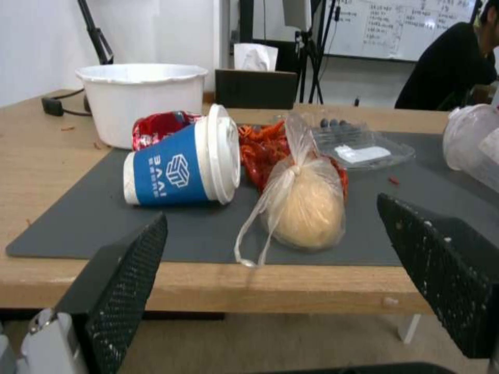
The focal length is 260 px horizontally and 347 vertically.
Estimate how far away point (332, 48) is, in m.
2.417
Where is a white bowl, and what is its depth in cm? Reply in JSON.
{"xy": [127, 92], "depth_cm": 38.0}
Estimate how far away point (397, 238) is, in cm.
10.3
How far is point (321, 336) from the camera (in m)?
1.145
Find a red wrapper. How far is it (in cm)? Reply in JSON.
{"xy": [153, 128], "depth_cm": 35.4}
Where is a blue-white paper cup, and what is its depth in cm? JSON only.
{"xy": [193, 167], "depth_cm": 27.2}
